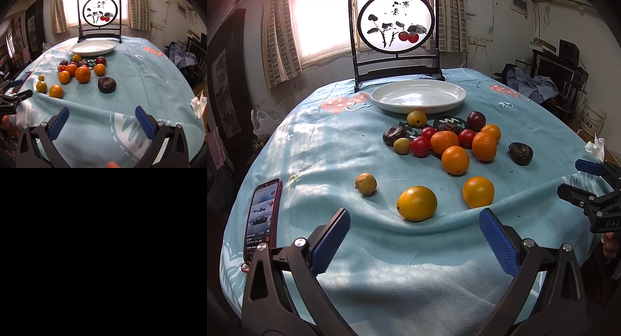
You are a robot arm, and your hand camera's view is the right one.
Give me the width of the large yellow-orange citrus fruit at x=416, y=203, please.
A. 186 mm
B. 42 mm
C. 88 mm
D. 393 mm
B

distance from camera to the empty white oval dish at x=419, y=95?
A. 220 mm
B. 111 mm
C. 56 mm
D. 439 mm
D

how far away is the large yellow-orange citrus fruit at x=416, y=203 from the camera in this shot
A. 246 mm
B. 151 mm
B

